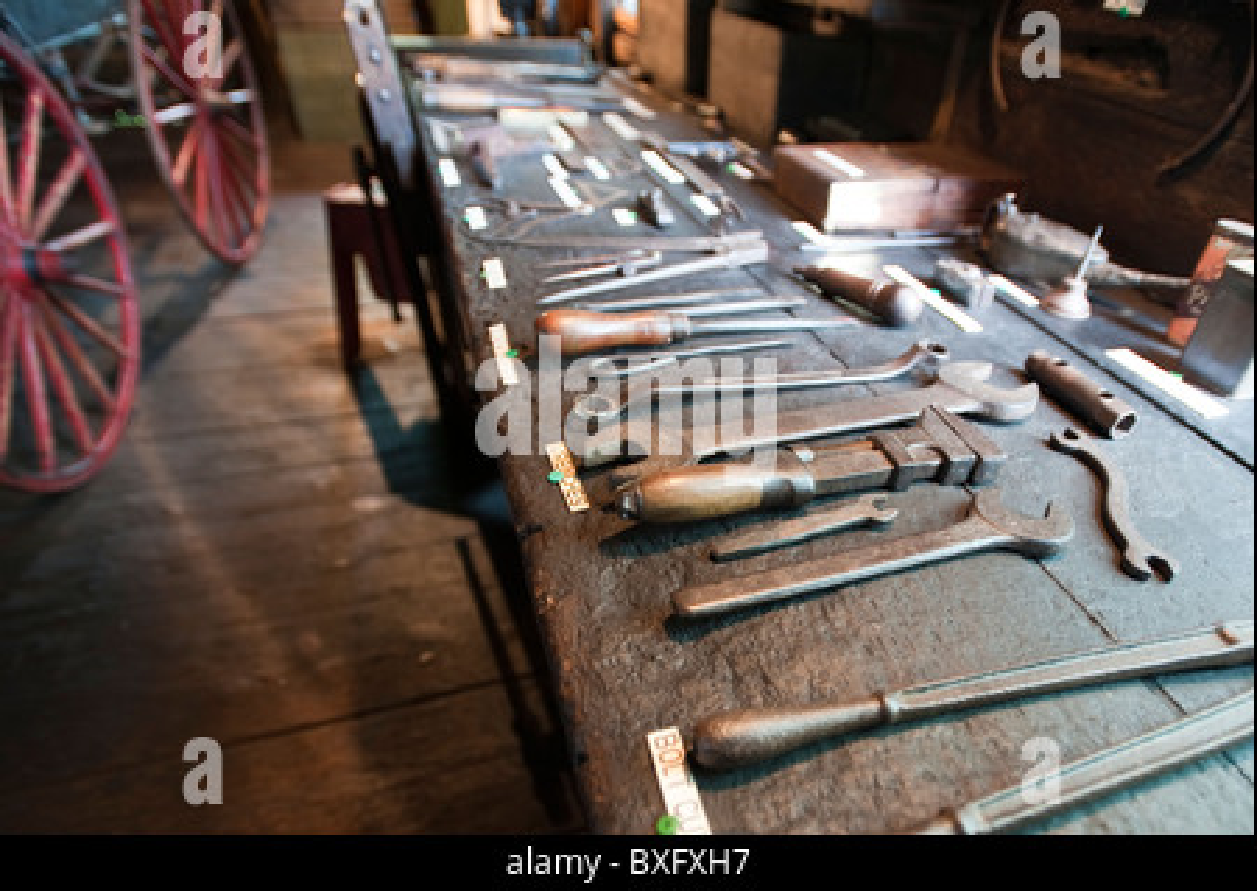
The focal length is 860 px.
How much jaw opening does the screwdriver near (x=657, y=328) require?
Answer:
3.0 cm
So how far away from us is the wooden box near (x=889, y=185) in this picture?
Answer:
101.0 cm
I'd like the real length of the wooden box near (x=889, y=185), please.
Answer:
29.4 cm
